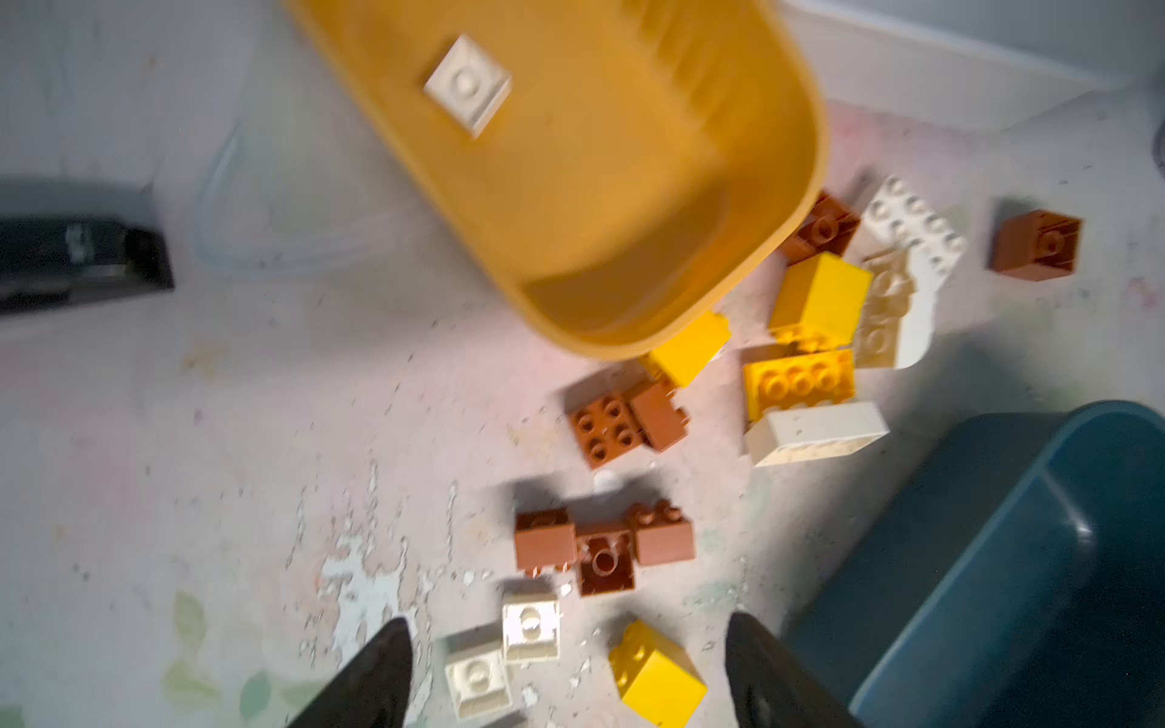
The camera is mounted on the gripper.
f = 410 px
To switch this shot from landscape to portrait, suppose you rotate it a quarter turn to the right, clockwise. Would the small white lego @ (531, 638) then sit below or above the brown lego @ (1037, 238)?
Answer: Above.
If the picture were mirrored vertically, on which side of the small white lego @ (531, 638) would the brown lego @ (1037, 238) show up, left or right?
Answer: Right.
